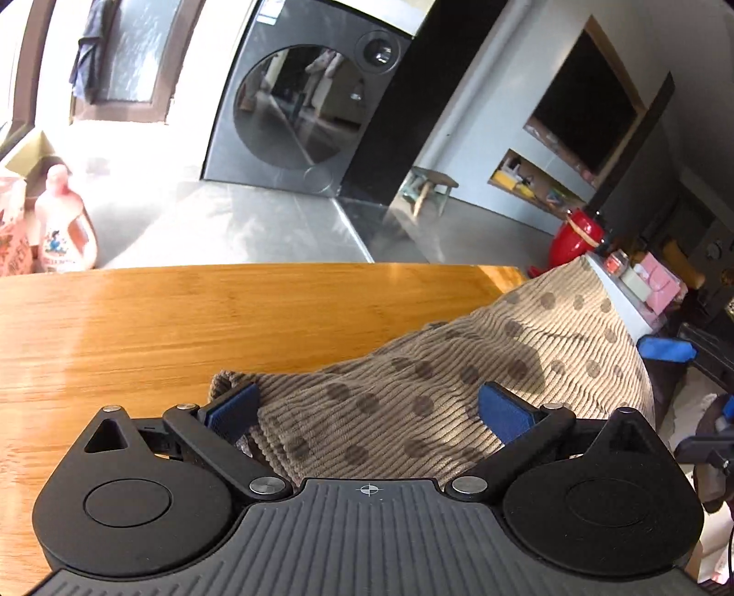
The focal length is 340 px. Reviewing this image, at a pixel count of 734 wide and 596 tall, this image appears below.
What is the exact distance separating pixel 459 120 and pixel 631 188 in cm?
321.1

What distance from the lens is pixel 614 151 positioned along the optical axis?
2667 millimetres

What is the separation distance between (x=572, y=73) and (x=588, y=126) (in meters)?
0.66

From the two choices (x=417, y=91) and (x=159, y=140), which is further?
(x=417, y=91)

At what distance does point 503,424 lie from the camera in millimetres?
116

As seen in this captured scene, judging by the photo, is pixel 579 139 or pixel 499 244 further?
pixel 579 139

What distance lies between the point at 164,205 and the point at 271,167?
1.495 feet

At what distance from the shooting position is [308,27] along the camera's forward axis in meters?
0.89

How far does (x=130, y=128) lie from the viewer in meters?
0.93

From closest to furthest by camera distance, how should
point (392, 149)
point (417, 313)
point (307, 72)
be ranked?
1. point (417, 313)
2. point (307, 72)
3. point (392, 149)

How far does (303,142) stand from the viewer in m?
1.24

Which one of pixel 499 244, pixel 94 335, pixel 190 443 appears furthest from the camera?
pixel 499 244

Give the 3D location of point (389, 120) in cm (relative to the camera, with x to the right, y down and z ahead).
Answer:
(9.1, -77.1, 131.6)

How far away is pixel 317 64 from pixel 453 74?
24.41 inches

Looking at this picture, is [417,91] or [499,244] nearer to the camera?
[417,91]

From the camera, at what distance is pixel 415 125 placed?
138.8 cm

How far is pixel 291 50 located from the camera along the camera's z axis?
0.94 meters

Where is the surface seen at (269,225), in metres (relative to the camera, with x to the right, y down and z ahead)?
(-0.356, -0.275, 1.192)

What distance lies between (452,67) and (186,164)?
46.68 inches

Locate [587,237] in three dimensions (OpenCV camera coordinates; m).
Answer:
(1.192, -0.346, 1.562)

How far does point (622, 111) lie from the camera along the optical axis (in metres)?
2.25

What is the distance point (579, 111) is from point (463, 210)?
4.743 ft

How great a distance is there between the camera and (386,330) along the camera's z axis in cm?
24.0
